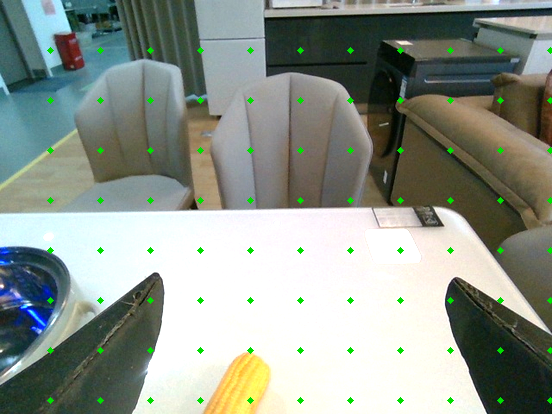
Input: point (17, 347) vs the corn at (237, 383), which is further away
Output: point (17, 347)
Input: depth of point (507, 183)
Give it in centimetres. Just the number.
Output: 102.5
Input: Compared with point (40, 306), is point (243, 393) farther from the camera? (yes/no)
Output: No.
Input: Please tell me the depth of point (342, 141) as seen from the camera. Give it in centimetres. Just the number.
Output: 100.9
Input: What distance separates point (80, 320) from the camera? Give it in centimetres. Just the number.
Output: 38.7
